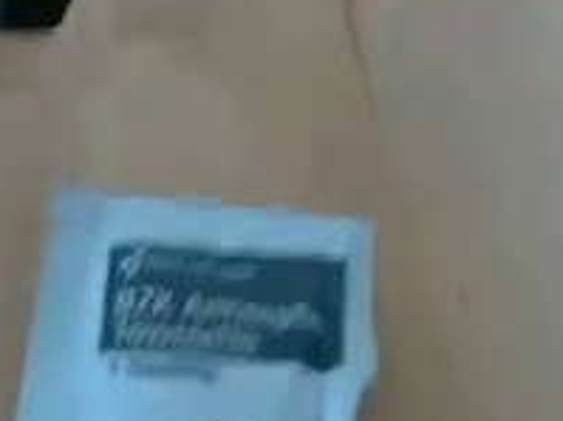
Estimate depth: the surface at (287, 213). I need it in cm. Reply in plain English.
Close to 14.8 centimeters.
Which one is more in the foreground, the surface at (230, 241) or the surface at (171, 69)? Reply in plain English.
Pretty sure it's the surface at (230, 241).
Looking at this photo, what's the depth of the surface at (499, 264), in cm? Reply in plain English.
14.9 centimeters or so.
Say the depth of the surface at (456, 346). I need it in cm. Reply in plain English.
It's about 13.8 centimeters away.
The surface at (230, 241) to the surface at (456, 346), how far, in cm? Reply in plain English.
About 3.7 centimeters apart.
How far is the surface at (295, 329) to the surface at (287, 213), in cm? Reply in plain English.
Straight line: 2.3 centimeters.
